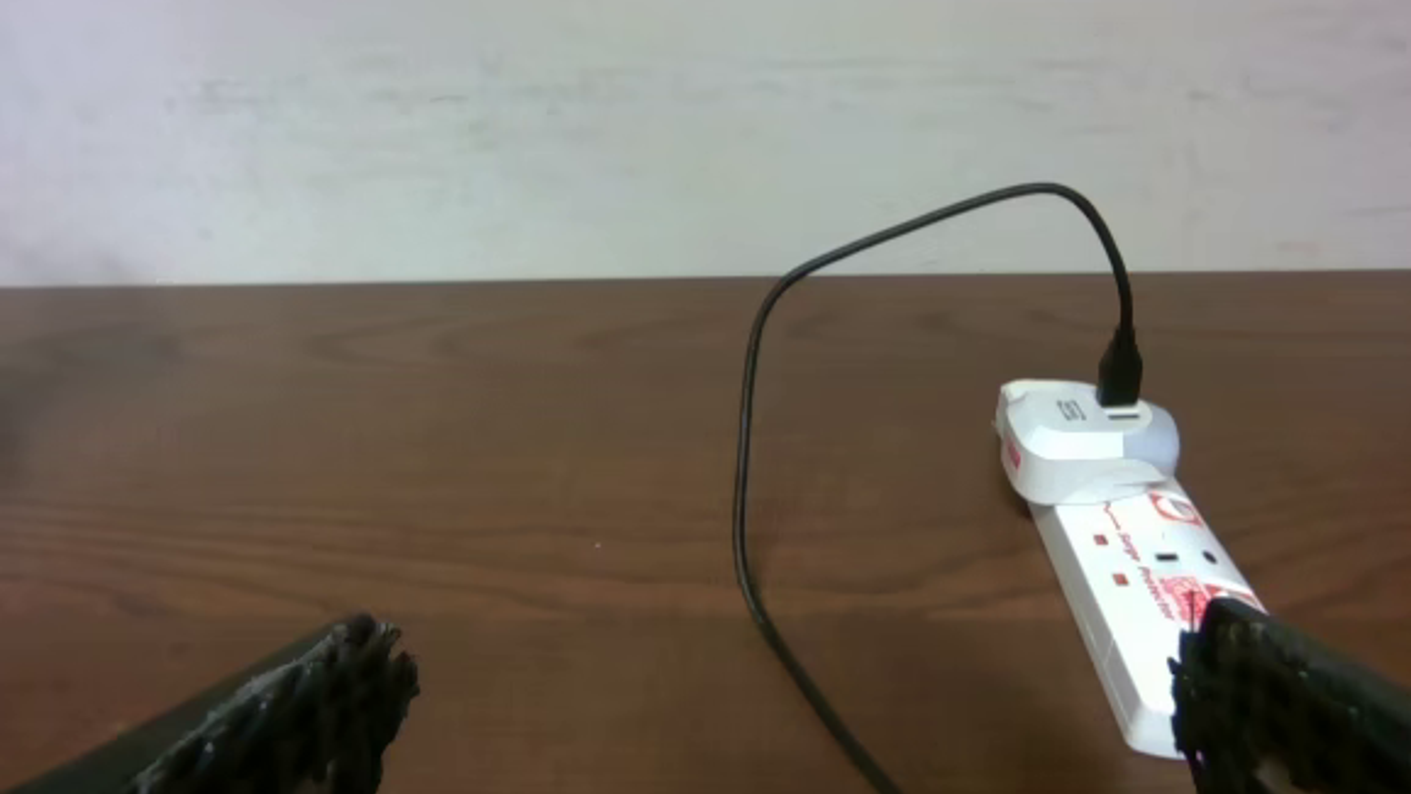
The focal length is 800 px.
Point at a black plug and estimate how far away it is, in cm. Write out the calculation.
Pixel: (1119, 372)
Edges: (1119, 328), (1119, 406)
Size in the image = 406 - 328 = 78 px
True size ≈ 3.3 cm
Depth = focal length · true size / size in the image = 800 · 3.3 / 78 = 33.8 cm
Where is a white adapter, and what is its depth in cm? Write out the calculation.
Pixel: (1087, 455)
Edges: (1061, 584), (1201, 521)
Size in the image = √((1201 - 1061)² + (584 - 521)²) = 154 px
True size ≈ 6.1 cm
Depth = focal length · true size / size in the image = 800 · 6.1 / 154 = 31.7 cm
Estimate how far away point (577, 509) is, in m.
0.380
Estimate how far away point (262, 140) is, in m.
0.574
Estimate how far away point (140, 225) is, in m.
0.610
